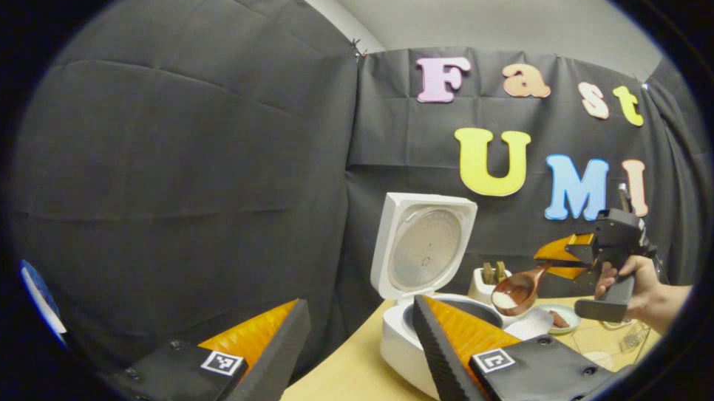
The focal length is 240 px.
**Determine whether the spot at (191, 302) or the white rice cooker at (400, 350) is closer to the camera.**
white rice cooker at (400, 350)

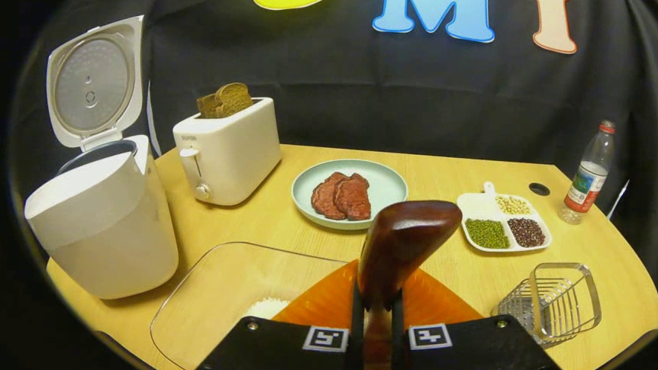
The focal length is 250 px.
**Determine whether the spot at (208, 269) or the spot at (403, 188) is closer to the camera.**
spot at (208, 269)

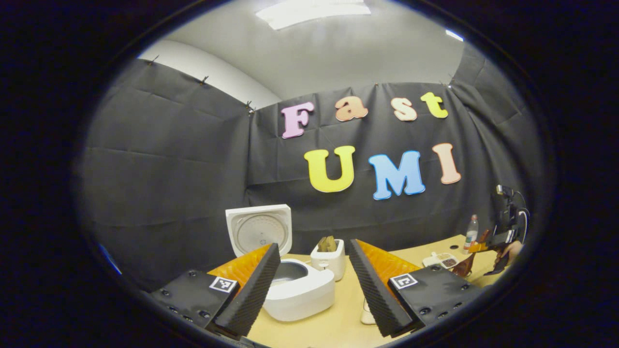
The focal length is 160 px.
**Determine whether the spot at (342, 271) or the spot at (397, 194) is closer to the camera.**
spot at (342, 271)

